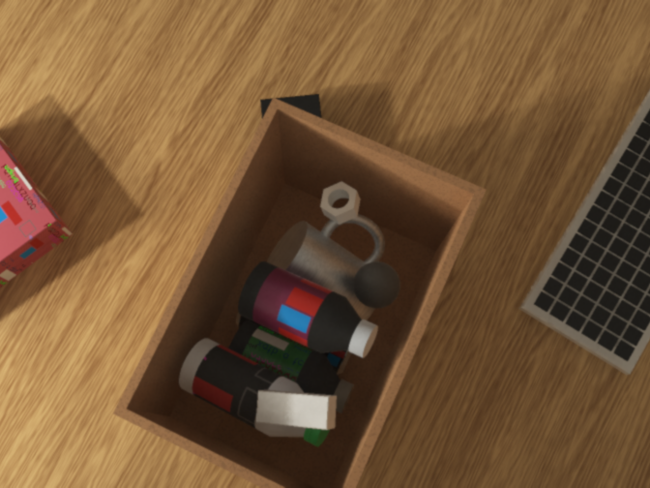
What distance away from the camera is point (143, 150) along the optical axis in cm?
94.7

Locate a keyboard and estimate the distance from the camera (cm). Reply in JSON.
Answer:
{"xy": [640, 212], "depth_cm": 92.5}

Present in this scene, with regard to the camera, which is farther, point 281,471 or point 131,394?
point 281,471

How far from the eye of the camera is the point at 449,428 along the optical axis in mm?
882

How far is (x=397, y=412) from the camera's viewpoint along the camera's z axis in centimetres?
88.5

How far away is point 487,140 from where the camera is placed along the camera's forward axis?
3.137 ft

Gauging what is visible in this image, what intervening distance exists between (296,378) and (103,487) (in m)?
0.25

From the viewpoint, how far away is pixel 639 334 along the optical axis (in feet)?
2.92

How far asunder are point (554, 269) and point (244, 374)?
0.37 m

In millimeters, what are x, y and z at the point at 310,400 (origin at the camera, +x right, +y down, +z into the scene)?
(-12, 131, 697)

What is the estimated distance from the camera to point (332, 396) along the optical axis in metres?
0.70

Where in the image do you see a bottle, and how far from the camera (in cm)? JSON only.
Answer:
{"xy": [238, 387], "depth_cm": 74.2}

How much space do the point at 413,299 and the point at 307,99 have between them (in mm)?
249

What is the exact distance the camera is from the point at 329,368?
0.81 m

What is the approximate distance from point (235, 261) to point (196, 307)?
10.2cm

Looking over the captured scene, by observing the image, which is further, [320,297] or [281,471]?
[281,471]

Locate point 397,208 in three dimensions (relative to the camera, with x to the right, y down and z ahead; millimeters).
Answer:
(72, -35, 843)

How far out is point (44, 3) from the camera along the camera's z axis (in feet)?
3.24

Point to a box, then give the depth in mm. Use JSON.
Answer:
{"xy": [296, 409], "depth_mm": 700}
